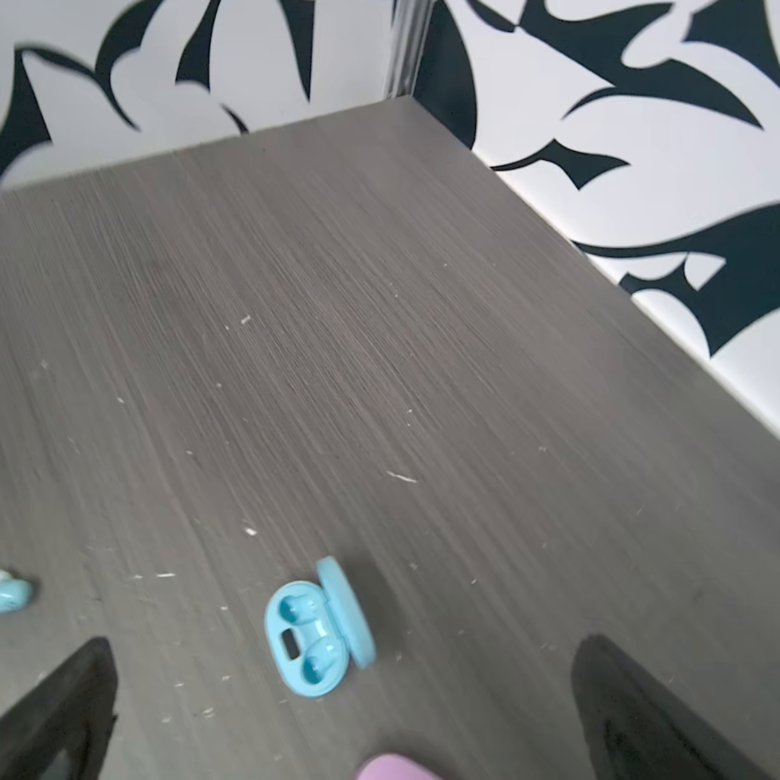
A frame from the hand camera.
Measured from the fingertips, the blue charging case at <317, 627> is 19.8cm away.
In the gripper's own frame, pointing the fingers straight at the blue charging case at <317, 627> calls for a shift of 2.4cm to the left and 15.1cm down.
